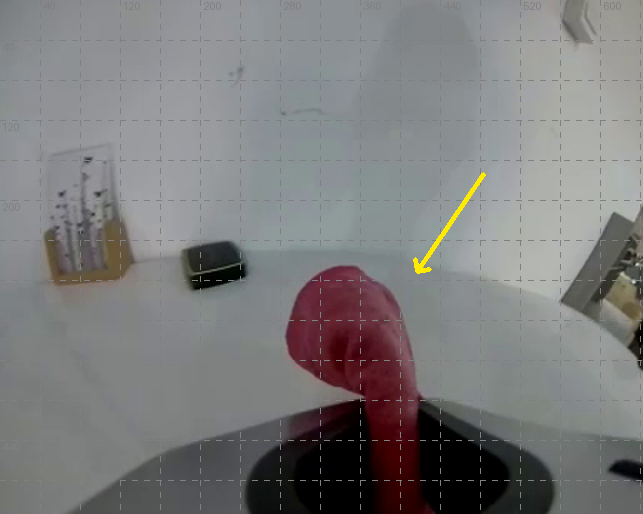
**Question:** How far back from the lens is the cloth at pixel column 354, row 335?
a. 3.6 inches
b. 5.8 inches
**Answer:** a

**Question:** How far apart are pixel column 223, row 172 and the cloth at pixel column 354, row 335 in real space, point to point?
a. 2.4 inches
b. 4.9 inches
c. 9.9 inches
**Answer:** c

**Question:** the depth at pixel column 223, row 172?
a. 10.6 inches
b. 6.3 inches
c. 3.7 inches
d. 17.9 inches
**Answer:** a

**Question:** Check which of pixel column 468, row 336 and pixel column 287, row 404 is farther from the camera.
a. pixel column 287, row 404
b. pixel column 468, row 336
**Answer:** b

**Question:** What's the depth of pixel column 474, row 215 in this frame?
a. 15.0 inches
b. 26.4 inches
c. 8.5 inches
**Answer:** a

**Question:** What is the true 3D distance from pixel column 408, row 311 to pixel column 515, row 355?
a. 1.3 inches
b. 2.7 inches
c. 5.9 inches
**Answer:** c

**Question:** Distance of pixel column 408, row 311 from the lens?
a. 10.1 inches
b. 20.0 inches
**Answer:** a

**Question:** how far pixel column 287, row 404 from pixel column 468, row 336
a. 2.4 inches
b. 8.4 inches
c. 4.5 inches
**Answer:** b

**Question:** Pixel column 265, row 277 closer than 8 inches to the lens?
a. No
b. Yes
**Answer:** a

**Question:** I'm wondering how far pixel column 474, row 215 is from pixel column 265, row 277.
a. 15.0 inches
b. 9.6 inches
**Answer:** a

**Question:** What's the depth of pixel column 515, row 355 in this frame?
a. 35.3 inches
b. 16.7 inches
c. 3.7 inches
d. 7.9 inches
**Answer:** d

